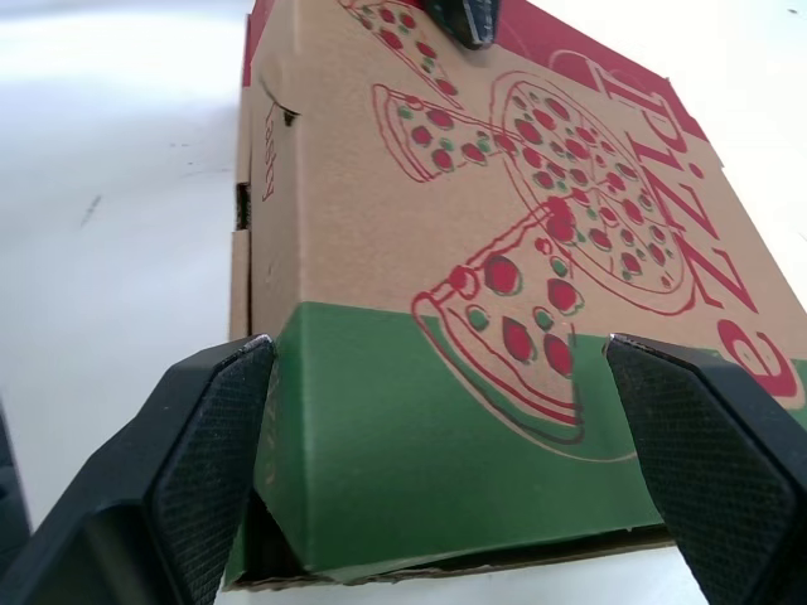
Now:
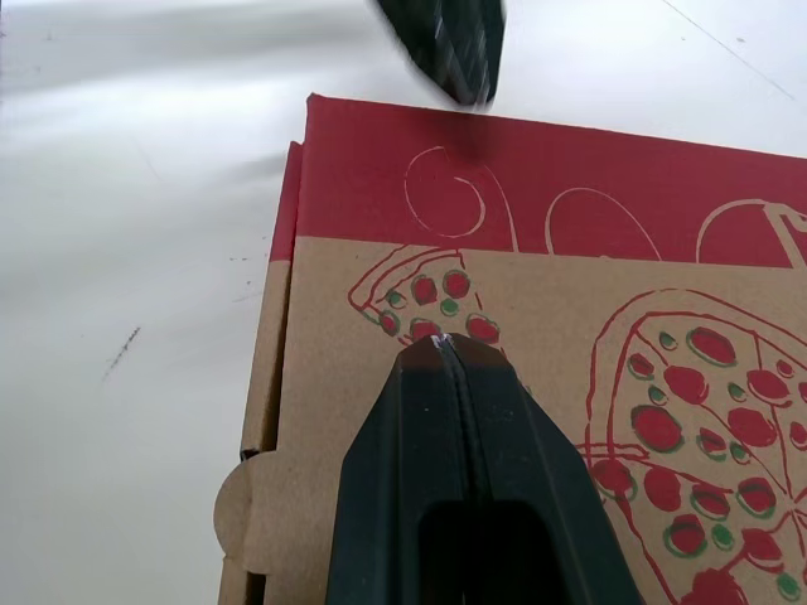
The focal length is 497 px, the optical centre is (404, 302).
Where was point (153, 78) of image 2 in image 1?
out of view
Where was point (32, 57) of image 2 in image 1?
out of view
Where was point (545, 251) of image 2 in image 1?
hidden
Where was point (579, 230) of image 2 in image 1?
hidden
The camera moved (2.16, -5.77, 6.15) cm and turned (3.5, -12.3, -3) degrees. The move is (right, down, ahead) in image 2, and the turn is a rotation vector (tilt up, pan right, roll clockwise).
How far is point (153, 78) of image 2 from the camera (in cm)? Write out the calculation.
In image 1: out of view, so can't triangulate
Estimated depth ≈ 26.5 cm
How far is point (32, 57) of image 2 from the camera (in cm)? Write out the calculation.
In image 1: out of view, so can't triangulate
Estimated depth ≈ 26.9 cm
